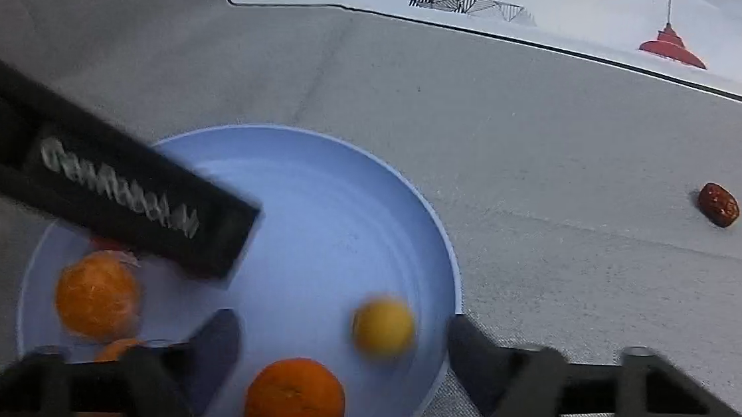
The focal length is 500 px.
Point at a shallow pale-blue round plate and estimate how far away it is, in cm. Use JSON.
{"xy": [323, 185], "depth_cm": 26.5}
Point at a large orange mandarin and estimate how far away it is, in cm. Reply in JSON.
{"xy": [294, 406], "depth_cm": 16.8}
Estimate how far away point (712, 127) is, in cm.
33.6
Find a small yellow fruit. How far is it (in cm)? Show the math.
Pixel: (382, 326)
Edges: (351, 327), (414, 327)
Size in the image = 414 - 351 = 63 px
Physical size ≈ 2.6 cm
Depth = focal length · physical size / size in the image = 500 · 2.6 / 63 = 20.6 cm
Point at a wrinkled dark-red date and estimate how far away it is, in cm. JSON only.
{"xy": [718, 205], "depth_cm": 26.3}
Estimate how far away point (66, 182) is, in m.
0.102
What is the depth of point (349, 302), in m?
0.222
